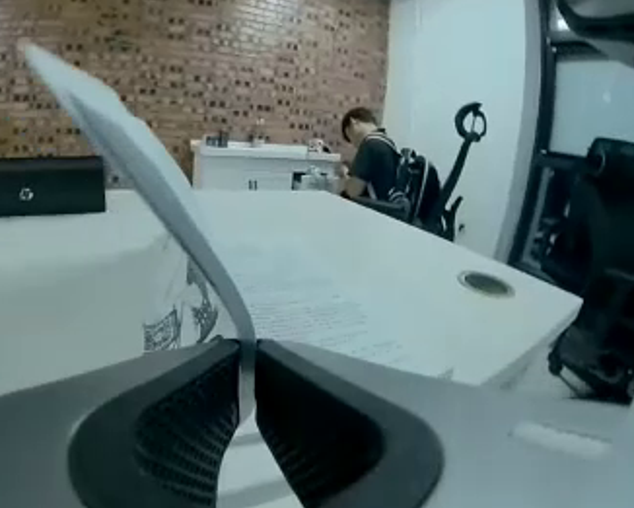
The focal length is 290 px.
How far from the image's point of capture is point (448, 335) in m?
0.235

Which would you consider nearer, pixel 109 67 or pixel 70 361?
pixel 70 361

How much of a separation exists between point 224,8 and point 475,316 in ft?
7.748

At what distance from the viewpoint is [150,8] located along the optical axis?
4.366ft

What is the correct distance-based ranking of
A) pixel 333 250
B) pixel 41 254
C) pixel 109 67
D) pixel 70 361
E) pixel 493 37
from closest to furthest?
pixel 70 361 < pixel 41 254 < pixel 333 250 < pixel 109 67 < pixel 493 37

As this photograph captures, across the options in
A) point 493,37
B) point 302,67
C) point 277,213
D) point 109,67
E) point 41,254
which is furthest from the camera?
point 302,67

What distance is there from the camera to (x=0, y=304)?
146 mm

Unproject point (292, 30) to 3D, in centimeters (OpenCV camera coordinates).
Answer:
(-11.5, -174.4, 190.4)

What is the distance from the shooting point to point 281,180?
6.181 feet

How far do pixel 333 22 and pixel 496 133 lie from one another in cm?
156.5

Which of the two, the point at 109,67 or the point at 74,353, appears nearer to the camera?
the point at 74,353

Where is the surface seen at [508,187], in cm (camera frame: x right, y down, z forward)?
(127.5, -38.7, 181.9)

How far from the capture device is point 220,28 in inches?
64.32

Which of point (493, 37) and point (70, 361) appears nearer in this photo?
point (70, 361)

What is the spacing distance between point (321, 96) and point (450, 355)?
2.469 m

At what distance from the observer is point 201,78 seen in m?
1.719

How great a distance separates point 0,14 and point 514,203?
3728 millimetres

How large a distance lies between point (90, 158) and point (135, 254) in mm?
300

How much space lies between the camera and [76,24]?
3.669ft

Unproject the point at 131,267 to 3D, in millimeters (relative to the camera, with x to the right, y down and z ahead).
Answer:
(-181, 19, 253)

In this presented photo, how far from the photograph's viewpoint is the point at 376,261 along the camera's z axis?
361 millimetres

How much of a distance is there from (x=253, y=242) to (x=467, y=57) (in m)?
2.350

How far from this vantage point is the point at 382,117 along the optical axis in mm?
2648
